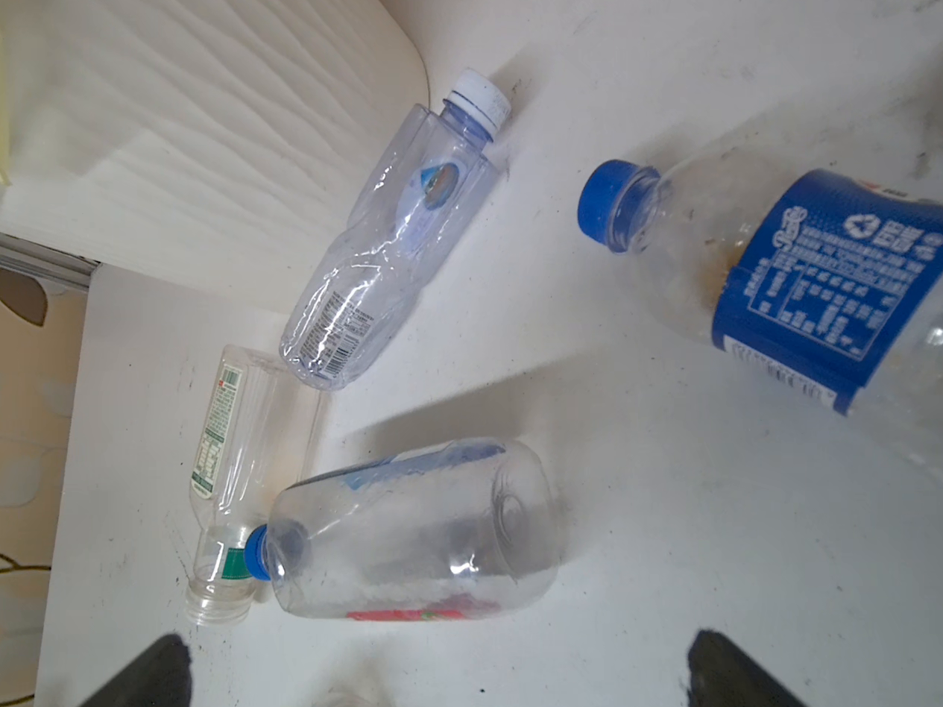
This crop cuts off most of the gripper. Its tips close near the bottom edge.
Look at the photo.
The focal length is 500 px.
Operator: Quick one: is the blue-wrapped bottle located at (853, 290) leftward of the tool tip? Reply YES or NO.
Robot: NO
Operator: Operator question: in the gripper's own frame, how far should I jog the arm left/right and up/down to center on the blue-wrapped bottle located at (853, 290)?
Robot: You'd move 4.1 in to the right and 2.0 in up.
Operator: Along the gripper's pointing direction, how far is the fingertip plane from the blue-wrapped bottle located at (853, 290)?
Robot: Close to 2.4 in.
